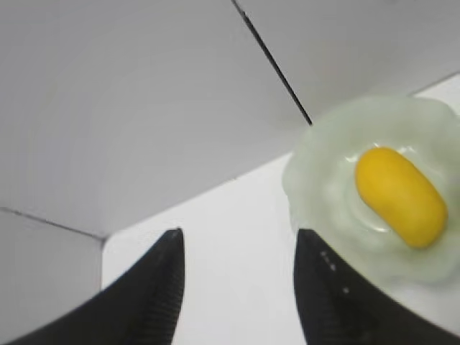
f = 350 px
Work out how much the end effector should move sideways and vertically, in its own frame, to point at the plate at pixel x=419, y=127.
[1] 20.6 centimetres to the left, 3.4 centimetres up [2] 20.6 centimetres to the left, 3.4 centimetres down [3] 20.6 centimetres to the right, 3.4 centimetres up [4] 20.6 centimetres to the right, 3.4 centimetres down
4
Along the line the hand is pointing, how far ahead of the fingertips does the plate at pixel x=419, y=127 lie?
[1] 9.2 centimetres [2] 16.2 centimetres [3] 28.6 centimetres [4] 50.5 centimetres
3
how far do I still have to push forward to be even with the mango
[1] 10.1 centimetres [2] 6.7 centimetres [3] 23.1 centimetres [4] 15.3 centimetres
3
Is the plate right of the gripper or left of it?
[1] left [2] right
2
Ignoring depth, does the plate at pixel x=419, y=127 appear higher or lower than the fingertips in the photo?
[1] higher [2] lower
1
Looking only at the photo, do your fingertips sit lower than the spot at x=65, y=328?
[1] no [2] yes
1
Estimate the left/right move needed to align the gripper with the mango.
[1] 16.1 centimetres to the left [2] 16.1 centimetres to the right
2
